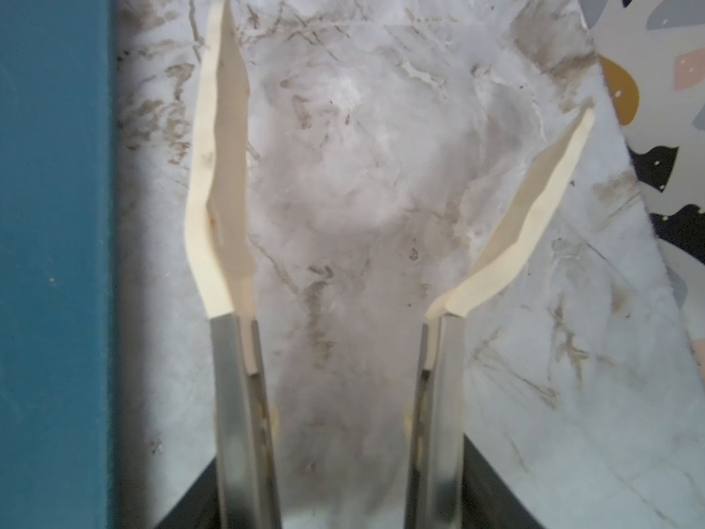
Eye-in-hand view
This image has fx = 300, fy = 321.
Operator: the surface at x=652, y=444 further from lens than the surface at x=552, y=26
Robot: no
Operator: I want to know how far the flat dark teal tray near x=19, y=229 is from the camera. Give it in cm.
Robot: Roughly 10.0 cm from the viewpoint.
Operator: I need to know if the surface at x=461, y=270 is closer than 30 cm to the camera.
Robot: yes
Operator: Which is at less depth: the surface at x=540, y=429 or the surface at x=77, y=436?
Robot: The surface at x=77, y=436 is closer to the camera.
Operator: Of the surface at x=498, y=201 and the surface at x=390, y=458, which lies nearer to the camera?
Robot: The surface at x=390, y=458 is closer.
